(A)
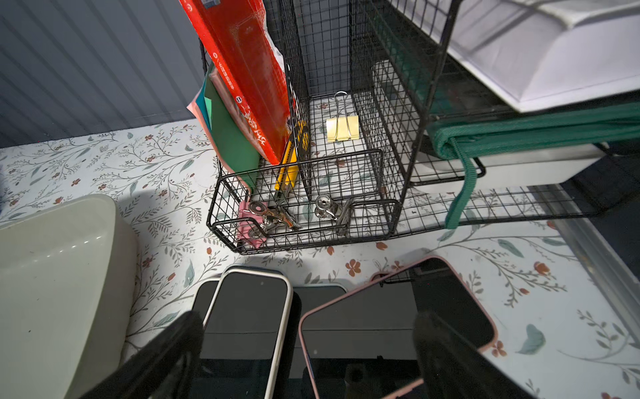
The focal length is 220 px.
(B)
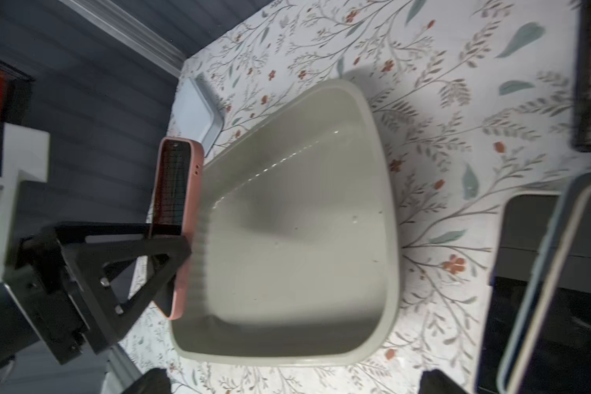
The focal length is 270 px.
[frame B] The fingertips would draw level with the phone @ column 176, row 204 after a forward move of 0.147 m.
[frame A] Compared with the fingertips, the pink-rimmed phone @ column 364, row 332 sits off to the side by 0.049 m to the right.
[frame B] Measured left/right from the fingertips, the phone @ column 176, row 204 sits 0.104 m to the left.
